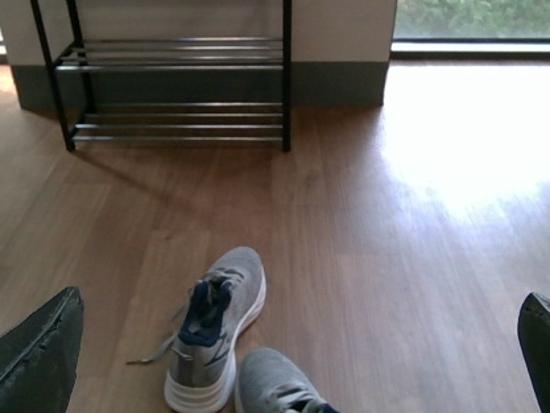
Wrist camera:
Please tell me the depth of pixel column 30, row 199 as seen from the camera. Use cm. Approximately 99.4 centimetres
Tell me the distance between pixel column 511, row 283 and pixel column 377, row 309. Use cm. Approximately 22.3 centimetres
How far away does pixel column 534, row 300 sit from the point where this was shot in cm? Approximately 9.8 centimetres
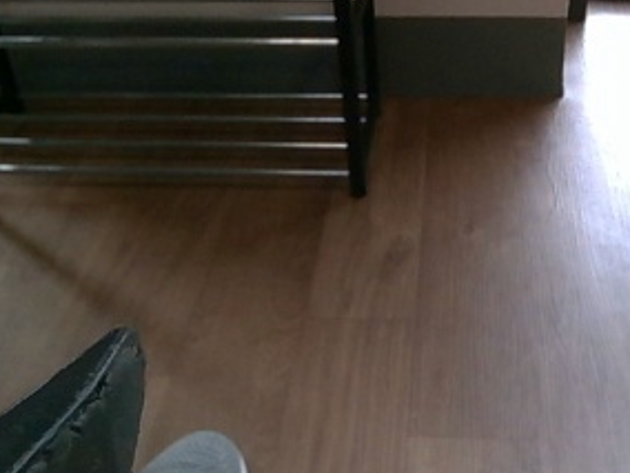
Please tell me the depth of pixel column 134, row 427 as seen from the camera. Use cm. Approximately 10.2 centimetres
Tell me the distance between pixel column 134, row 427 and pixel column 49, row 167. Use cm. Approximately 102.8 centimetres
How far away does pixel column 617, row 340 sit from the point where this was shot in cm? Approximately 78.3 centimetres
